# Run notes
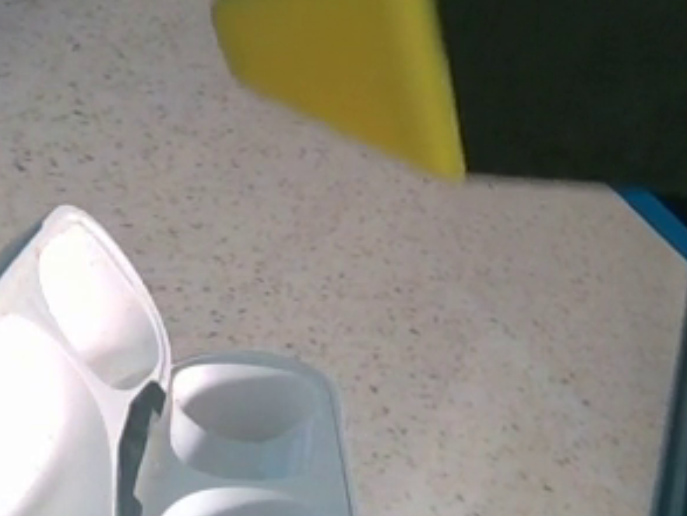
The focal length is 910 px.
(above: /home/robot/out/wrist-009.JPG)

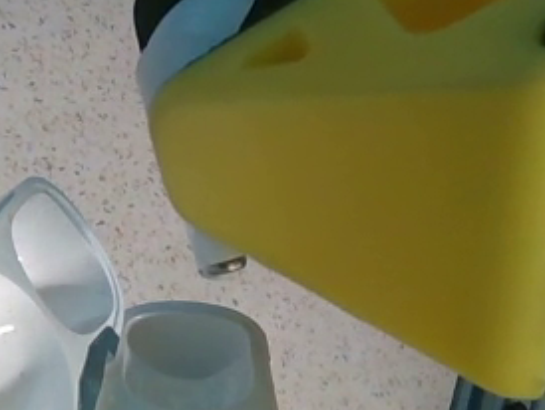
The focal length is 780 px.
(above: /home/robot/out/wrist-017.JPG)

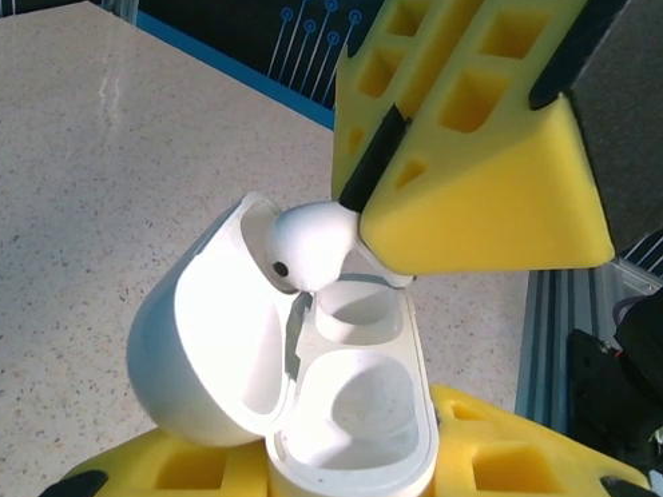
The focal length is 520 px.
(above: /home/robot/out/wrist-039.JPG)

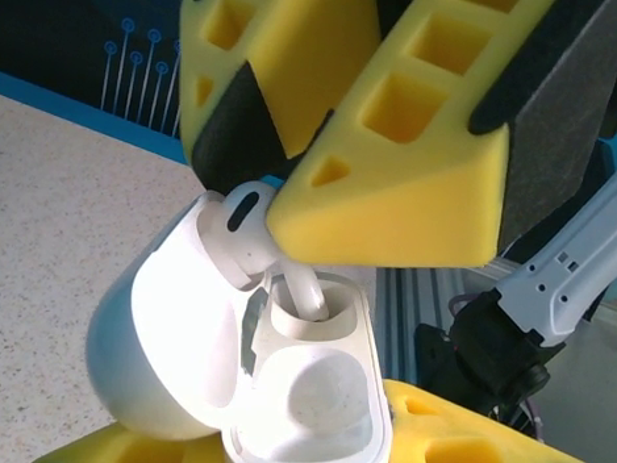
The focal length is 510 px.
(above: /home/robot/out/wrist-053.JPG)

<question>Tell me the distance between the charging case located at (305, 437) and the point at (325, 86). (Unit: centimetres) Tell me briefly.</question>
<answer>About 7.0 cm apart.</answer>
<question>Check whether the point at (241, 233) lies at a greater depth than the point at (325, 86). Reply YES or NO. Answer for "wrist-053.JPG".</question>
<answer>NO.</answer>
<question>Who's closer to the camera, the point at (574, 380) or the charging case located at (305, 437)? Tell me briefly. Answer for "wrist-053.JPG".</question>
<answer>The charging case located at (305, 437) is the nearer one.</answer>
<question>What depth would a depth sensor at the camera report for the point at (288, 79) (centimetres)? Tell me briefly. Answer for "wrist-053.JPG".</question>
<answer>That's 9.9 cm.</answer>
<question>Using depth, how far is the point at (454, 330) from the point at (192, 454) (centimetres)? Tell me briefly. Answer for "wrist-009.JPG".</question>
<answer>That's roughly 37.9 cm.</answer>
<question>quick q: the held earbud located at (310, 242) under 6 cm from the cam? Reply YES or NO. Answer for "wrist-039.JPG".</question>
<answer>NO.</answer>
